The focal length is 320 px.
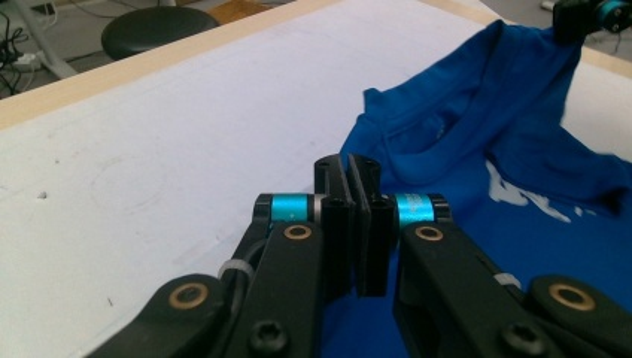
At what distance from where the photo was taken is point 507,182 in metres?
0.250

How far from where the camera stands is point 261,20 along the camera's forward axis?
0.415 m

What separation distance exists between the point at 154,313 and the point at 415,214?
61mm

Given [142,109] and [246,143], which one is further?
[142,109]

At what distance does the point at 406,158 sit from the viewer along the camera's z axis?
229mm

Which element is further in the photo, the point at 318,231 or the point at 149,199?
the point at 149,199

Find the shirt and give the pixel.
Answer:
[483, 112]

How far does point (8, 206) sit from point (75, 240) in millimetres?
59

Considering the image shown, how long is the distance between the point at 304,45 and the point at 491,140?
23.1 cm

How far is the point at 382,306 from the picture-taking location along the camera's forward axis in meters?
0.169

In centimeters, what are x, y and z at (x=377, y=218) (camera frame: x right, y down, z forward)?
(1.5, 1.0, 7.8)

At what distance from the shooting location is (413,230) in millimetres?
73

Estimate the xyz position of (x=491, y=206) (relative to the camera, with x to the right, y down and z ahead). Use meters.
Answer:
(0.126, 0.020, 0.232)

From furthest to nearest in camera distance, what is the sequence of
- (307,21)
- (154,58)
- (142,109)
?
(307,21), (154,58), (142,109)

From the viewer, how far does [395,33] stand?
16.14 inches

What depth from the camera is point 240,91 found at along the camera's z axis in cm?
31.0

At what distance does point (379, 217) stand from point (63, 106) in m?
0.321

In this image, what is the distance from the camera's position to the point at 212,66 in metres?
0.336
